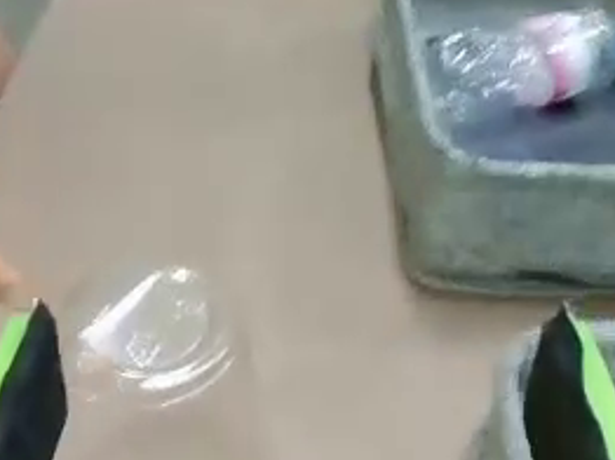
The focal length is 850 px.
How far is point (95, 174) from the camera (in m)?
0.483
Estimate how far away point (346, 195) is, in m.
0.464
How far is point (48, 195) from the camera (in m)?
0.467
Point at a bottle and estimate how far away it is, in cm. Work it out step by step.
Location: (557, 57)
Edges: (536, 18), (553, 103)
Size in the image = sqrt((553 - 536)^2 + (103 - 18)^2) = 87 px
Physical size: about 5.4 cm
Depth = focal length * physical size / size in the image = 850 * 5.4 / 87 = 52.8 cm
